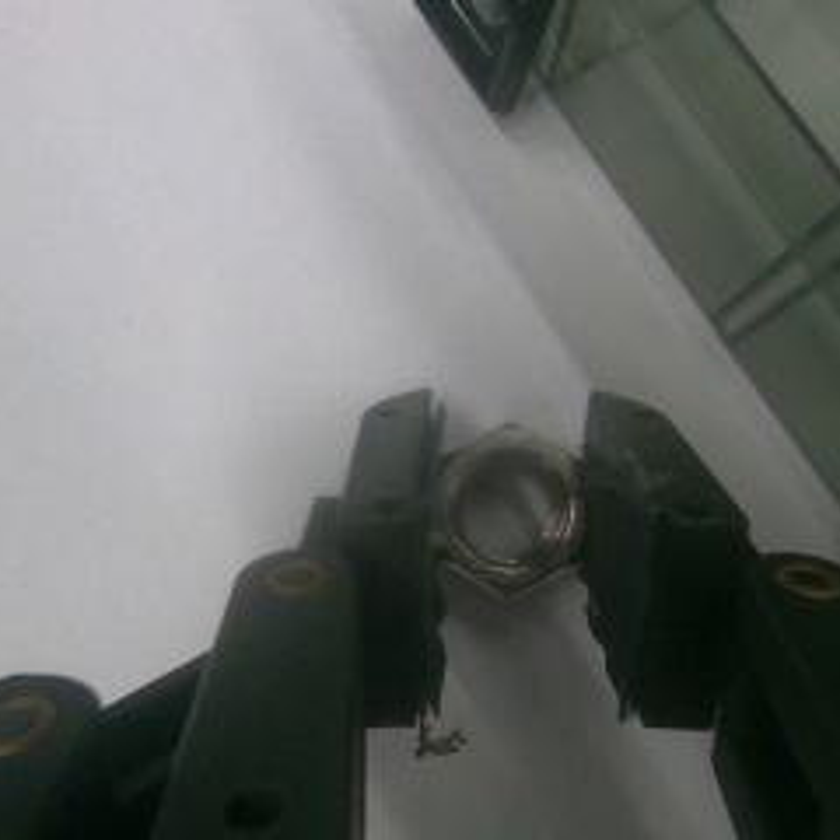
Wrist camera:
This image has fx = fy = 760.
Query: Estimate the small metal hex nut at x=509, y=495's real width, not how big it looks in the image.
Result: 0.018 metres
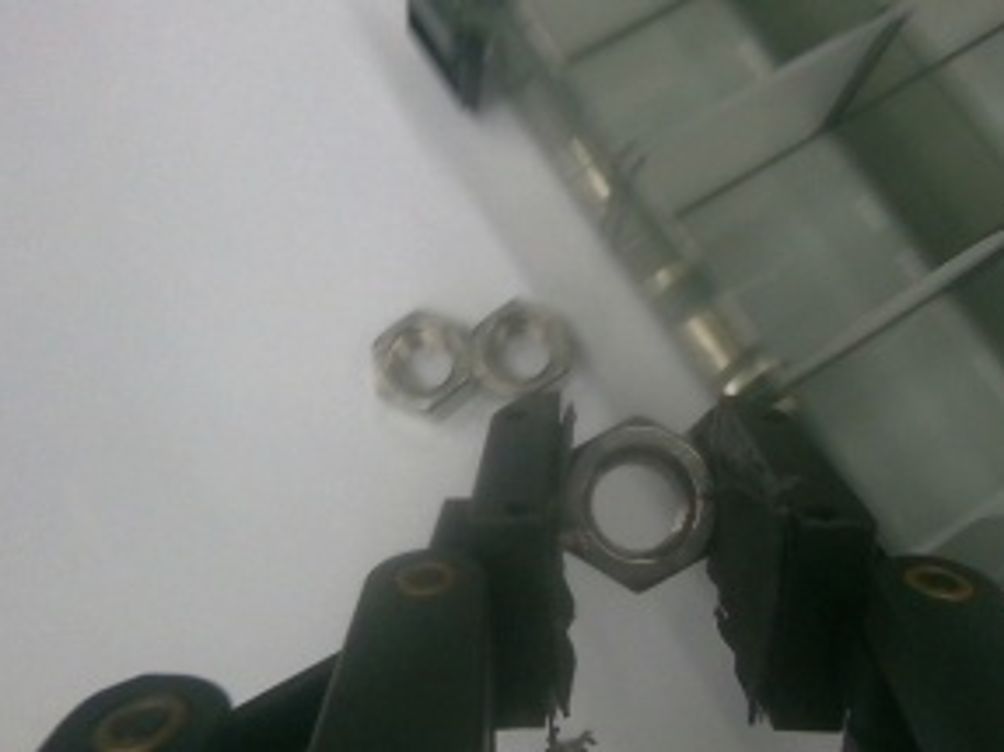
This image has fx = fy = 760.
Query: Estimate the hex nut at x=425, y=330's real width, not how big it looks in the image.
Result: 0.021 metres
